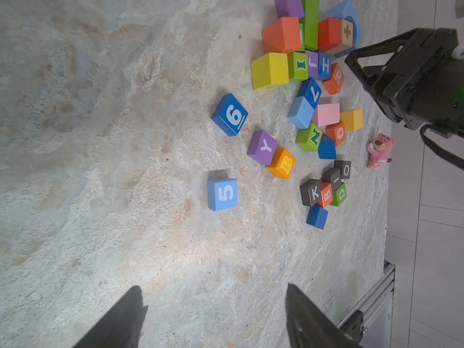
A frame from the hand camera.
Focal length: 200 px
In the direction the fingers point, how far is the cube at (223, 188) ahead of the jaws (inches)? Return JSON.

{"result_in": 4.7}

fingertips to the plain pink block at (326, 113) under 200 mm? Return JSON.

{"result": false}

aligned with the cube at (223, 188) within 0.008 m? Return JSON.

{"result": false}

